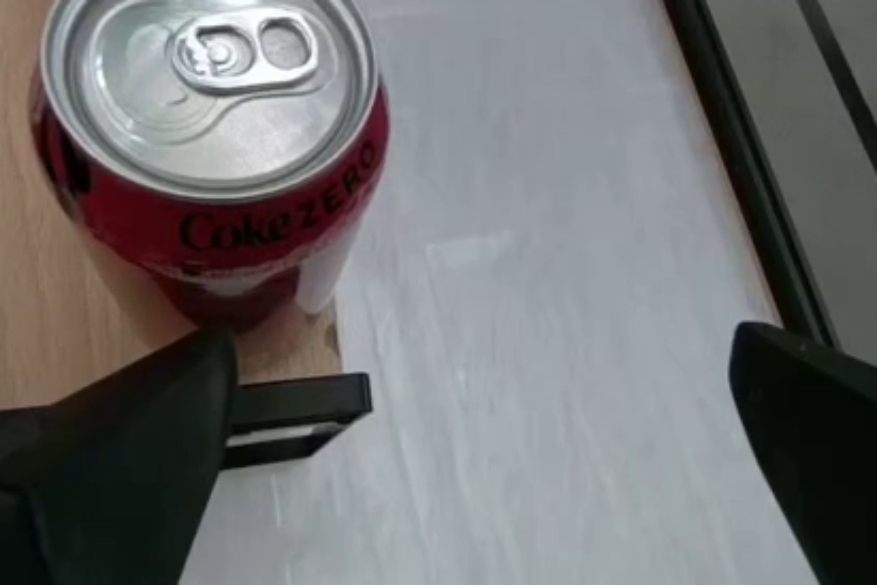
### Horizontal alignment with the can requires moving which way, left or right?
Left

